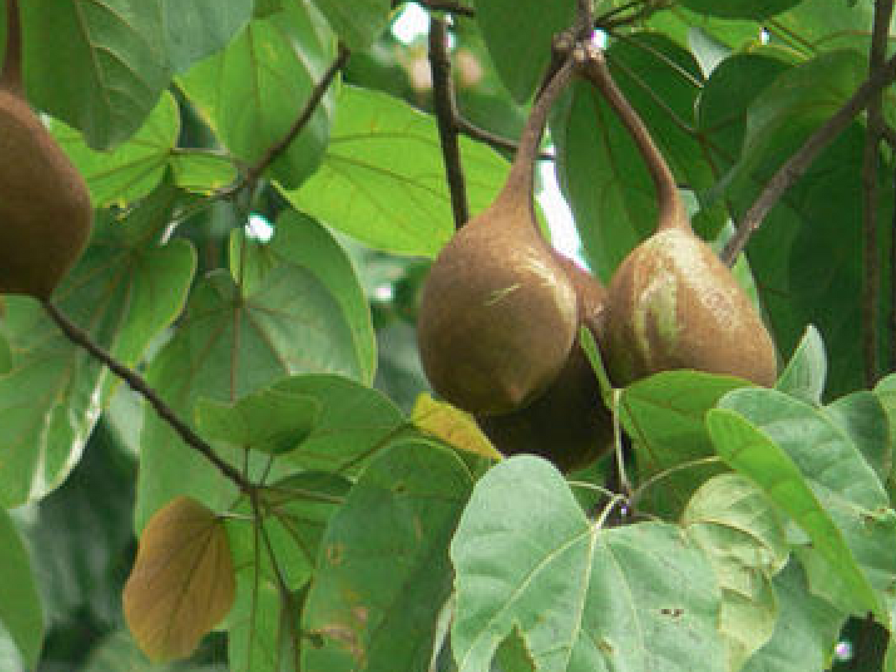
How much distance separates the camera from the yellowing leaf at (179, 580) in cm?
118.7 centimeters
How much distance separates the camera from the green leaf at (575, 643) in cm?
86.5 centimeters
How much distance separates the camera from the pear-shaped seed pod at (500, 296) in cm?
91.3 centimeters
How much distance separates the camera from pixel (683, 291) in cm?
92.0 centimeters
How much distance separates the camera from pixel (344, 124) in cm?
146.9 centimeters
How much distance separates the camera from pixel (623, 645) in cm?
86.1 centimeters
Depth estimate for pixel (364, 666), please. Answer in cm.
97.4 centimeters
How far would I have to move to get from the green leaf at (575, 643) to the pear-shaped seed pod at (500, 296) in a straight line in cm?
10.0 centimeters
